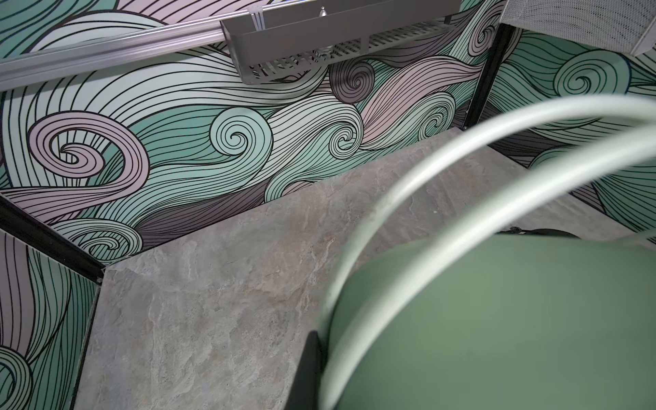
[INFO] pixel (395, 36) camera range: 390 mm.
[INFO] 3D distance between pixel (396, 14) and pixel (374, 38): 43 mm.
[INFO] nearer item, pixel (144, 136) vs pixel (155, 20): Pixel (155, 20).
